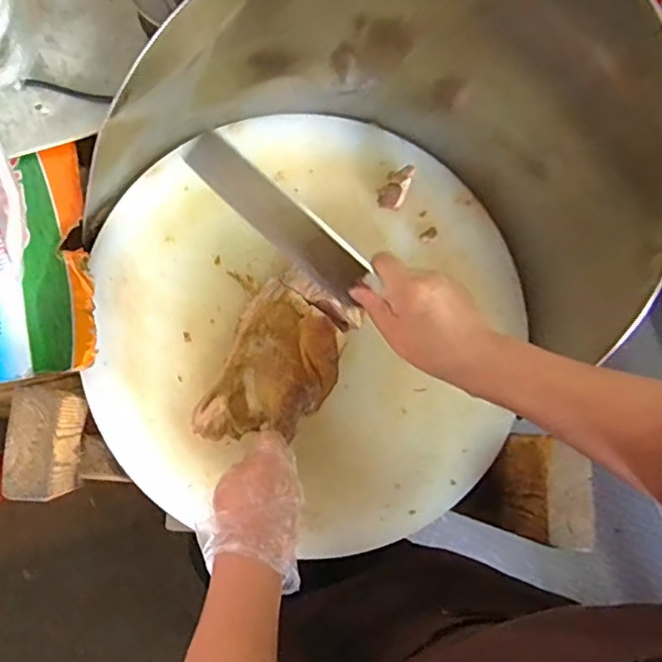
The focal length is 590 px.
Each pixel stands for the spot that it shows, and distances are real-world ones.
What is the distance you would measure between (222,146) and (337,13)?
21.0 cm

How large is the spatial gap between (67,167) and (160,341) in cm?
21.1

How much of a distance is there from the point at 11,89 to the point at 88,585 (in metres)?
1.05

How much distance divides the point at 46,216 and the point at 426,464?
1.559 feet

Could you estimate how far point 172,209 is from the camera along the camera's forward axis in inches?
24.75

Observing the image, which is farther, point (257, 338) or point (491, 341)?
point (257, 338)

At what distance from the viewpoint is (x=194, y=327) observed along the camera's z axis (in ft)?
2.03

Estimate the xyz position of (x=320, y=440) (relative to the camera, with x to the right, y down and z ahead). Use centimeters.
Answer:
(-1.6, 11.6, 62.5)

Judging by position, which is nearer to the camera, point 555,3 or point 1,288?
point 1,288

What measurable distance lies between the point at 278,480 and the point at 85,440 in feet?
0.77

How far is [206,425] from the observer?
548 millimetres

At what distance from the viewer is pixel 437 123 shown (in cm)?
69.1

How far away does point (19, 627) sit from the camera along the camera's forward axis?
1162mm

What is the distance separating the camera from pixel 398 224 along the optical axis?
67.0 centimetres

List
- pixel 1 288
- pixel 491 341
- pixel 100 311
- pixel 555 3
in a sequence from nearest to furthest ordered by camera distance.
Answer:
pixel 491 341 < pixel 1 288 < pixel 100 311 < pixel 555 3

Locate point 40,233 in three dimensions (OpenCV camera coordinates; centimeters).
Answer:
(-30.3, -10.2, 56.9)

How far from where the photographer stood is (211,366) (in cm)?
61.9

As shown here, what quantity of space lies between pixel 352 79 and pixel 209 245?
0.747ft

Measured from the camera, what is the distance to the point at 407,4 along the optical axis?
1.767ft

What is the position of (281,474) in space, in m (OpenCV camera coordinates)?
(-0.048, 0.129, 0.525)

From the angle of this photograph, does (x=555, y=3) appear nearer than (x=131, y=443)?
No

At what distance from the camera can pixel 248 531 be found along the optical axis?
1.579 feet

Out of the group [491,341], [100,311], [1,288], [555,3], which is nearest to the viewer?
[491,341]
